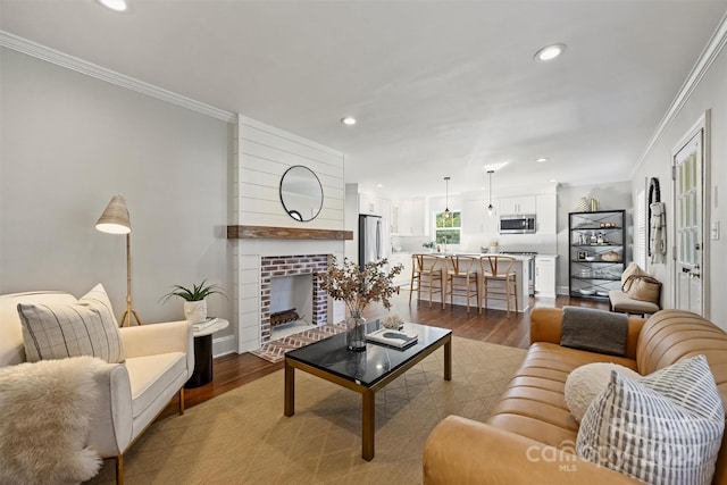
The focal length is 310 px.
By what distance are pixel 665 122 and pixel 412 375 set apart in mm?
3699

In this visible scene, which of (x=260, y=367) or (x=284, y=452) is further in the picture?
(x=260, y=367)

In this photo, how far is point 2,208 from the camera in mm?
2031

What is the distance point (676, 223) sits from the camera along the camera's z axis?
3.06m

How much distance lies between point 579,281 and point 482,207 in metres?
2.57

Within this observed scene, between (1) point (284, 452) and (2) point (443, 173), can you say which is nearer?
(1) point (284, 452)

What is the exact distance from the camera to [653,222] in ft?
12.1

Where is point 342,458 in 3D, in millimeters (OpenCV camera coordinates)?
(-117, 1203, 1716)

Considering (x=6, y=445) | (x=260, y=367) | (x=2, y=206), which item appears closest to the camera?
(x=6, y=445)

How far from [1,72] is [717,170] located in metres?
4.81

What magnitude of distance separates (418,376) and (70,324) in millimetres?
2426

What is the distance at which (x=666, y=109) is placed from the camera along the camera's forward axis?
3.01 meters

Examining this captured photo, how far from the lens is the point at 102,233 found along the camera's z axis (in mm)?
2445

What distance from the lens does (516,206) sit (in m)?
7.04

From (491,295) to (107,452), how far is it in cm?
522

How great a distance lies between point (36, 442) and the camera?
4.15 feet

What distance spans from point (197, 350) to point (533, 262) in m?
6.42

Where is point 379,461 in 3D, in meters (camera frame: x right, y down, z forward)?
(0.09, 1.20, 1.69)

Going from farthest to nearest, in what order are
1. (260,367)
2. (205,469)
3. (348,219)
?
(348,219) > (260,367) > (205,469)

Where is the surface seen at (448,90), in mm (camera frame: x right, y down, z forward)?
(720, -1295, 2619)

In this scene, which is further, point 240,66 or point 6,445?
point 240,66

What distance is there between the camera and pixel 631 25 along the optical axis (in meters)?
1.85

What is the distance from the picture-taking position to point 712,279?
7.02 feet
